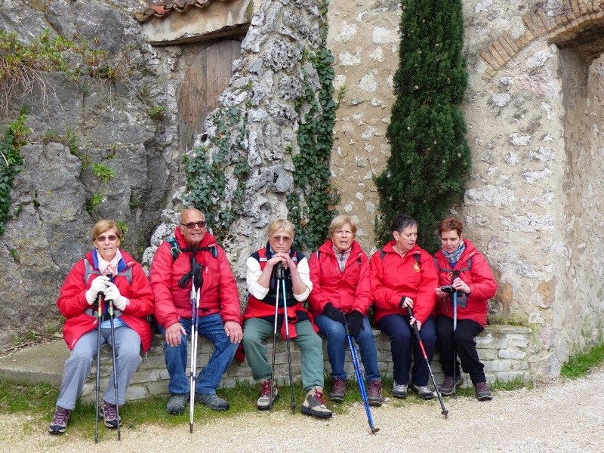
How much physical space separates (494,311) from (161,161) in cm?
398

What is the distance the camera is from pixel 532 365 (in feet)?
17.6

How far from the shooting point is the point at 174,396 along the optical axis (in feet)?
15.1

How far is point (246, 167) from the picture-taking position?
19.0 feet

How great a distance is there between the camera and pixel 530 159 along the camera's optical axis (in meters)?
5.56

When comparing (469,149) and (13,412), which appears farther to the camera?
(469,149)

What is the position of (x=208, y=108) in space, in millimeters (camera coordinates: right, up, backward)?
(-1063, 1336, -7062)

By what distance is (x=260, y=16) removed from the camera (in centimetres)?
609

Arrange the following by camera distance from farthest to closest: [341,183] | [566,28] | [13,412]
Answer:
[341,183], [566,28], [13,412]

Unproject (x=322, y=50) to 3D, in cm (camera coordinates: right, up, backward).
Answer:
(21, 184, -656)

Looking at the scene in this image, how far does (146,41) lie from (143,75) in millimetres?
405

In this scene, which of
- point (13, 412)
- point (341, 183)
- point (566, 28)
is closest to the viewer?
point (13, 412)

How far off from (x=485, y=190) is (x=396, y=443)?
2669 mm

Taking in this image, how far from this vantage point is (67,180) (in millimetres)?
6211

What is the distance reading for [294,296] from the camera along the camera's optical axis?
493 cm

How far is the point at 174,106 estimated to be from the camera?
23.8 ft

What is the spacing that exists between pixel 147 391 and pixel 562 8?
4656 mm

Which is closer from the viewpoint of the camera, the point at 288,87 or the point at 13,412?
the point at 13,412

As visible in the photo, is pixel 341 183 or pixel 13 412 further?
pixel 341 183

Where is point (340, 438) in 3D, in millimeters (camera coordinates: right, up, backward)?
(252, -1399, -4125)

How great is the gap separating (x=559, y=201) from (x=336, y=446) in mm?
3068

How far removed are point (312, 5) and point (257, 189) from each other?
6.95ft

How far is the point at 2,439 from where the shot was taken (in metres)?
4.08
